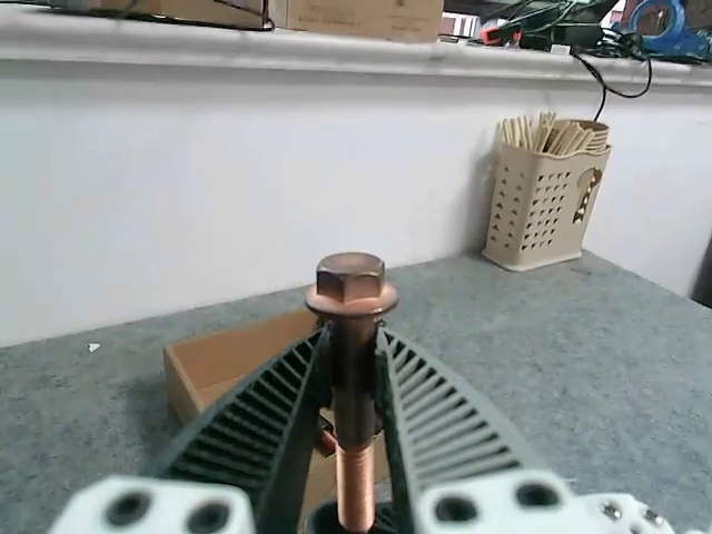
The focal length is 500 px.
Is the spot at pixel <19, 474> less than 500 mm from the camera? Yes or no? yes
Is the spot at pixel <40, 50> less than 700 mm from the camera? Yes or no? yes
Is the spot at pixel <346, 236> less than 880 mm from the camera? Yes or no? yes
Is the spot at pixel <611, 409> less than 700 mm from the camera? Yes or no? yes
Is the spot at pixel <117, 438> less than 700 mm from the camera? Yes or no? yes
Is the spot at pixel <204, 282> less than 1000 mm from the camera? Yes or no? yes
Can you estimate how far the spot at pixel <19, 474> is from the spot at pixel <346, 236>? about 387 mm
